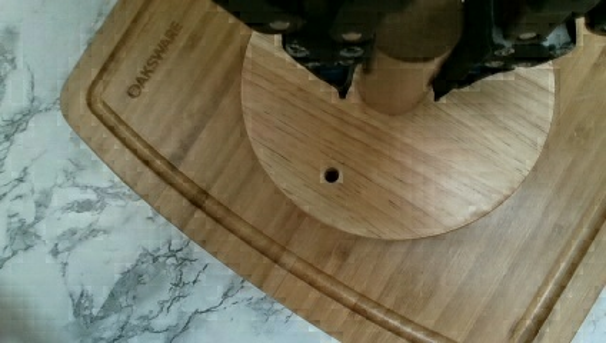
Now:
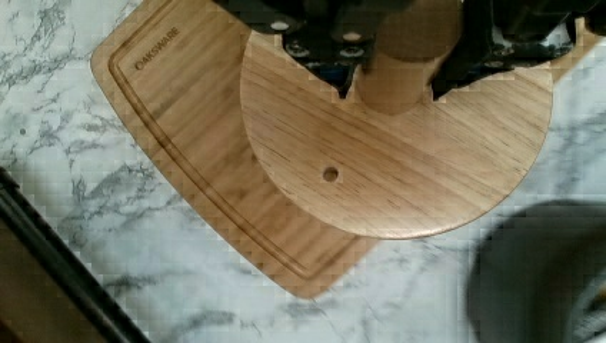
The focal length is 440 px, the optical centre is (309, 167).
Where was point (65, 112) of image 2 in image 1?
[39, 193]
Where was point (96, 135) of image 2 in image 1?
[92, 215]
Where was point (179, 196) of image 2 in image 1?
[241, 280]
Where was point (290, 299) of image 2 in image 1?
out of view
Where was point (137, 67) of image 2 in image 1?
[132, 95]
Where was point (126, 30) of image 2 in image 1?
[102, 48]
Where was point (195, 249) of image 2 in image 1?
out of view
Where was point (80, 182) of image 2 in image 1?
[83, 295]
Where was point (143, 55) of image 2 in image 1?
[136, 73]
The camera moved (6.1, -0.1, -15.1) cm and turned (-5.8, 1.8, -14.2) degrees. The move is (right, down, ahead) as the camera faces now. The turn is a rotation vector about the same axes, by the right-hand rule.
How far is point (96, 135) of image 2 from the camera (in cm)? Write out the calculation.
Same point in image 1: (92, 215)
Lens distortion: small
With the camera's turn undone = (92, 215) rotated by (5.8, -1.8, 14.2) degrees = (75, 114)
Parallax in x = 75 - 96 = -21 px
Pixels from centre = 75 - 309 = -234 px
Depth = (focal length * move right - pixels from centre * move ahead) / parallax = (440 * 6.1 - (-234) * (-15.1)) / (-21) = (2684 - 3533.4) / (-21) = -849.4 / (-21) = 40.4 cm
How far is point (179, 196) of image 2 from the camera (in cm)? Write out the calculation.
Same point in image 1: (241, 280)
Lens distortion: small
With the camera's turn undone = (241, 280) rotated by (5.8, -1.8, 14.2) degrees = (208, 213)
Parallax in x = 208 - 179 = 29 px
Pixels from centre = 208 - 309 = -101 px
Depth = (focal length * move right - pixels from centre * move ahead) / parallax = (440 * 6.1 - (-101) * (-15.1)) / 29 = (2684 - 1525.1) / 29 = 1158.9 / 29 = 40.0 cm
